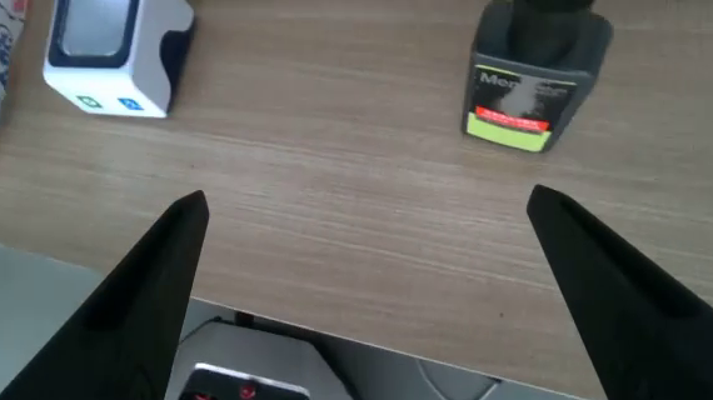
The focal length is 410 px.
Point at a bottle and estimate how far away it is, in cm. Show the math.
Location: (543, 38)
Edges: (472, 51), (593, 85)
Apparent size = sqrt((593 - 472)^2 + (85 - 51)^2) = 126 px
Real size ≈ 6.3 cm
Distance = focal length * real size / apparent size = 410 * 6.3 / 126 = 20.5 cm
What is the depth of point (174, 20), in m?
0.372
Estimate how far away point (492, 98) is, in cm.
24.6
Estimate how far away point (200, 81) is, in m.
0.386
